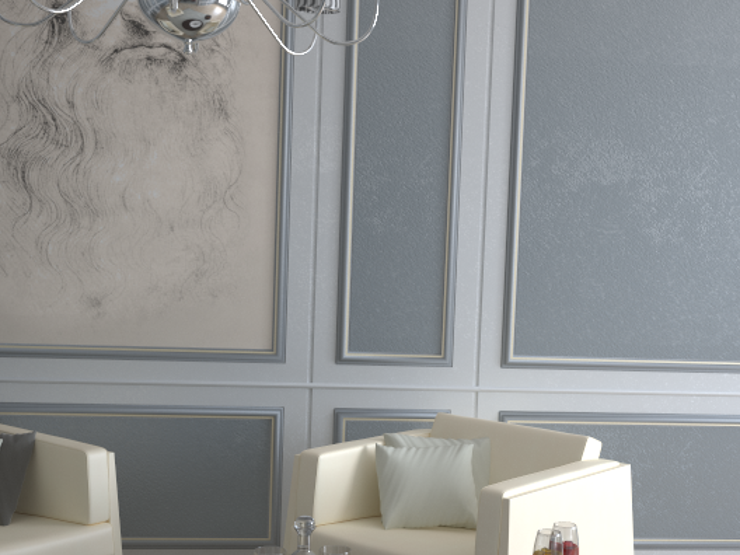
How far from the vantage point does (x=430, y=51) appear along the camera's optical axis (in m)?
4.32

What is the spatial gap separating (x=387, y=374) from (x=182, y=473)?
2.58ft

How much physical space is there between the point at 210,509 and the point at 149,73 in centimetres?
151

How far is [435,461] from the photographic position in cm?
381

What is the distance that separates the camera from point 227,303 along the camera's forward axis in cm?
431

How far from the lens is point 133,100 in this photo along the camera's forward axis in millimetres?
4250

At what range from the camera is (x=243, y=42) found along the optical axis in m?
4.27

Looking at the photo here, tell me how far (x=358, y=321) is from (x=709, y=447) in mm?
1376

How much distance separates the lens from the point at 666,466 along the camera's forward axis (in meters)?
4.47

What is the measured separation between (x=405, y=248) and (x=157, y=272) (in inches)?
33.6

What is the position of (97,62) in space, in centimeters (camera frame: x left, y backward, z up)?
(91, -423, 72)

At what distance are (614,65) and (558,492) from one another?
1.68 meters

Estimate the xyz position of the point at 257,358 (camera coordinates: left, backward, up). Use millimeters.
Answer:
(388, -4318, -279)

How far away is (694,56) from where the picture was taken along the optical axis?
4386 millimetres

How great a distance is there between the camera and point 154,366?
4.31m

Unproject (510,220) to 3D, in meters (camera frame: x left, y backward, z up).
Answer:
(-0.50, -4.37, 0.20)

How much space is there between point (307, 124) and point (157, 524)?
148cm

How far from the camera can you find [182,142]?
4.27m
